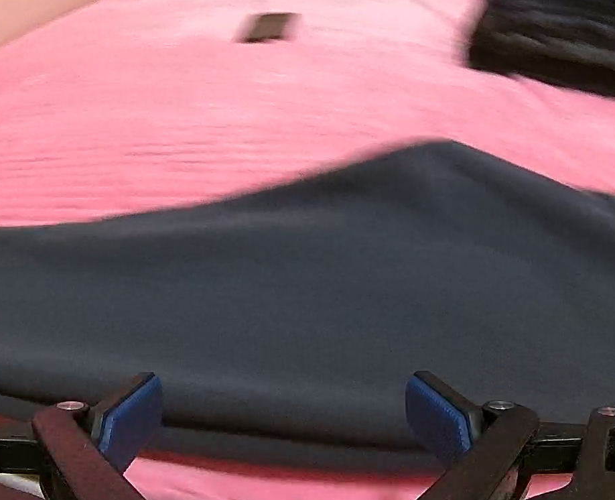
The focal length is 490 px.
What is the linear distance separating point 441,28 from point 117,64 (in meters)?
0.539

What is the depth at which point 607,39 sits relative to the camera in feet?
1.710

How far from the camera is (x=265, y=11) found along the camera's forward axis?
919mm

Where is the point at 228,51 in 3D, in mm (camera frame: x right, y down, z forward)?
(-115, -300, 717)

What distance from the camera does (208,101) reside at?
57.1cm

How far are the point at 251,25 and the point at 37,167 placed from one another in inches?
19.54

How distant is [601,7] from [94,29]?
96.8cm

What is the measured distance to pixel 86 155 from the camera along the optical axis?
495mm

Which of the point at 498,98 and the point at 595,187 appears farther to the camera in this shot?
the point at 498,98

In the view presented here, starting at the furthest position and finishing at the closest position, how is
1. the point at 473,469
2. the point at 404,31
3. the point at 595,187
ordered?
the point at 404,31, the point at 595,187, the point at 473,469

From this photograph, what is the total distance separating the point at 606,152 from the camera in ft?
1.468

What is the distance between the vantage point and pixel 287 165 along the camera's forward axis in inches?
17.65

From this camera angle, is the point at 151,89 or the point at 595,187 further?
the point at 151,89

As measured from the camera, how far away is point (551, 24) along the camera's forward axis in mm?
542

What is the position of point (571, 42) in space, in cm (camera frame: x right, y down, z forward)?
(34.0, -26.5, 54.3)

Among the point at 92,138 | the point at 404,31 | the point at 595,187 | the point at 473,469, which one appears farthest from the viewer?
the point at 404,31

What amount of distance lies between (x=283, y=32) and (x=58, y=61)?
0.413 m

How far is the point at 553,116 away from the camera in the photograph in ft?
1.669

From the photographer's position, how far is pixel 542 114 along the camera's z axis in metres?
0.511

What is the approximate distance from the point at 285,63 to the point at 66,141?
30.6 cm

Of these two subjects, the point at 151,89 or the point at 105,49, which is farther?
the point at 105,49

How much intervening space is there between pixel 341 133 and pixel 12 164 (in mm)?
371

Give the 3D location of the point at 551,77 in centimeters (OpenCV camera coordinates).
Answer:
(31.4, -22.1, 56.7)
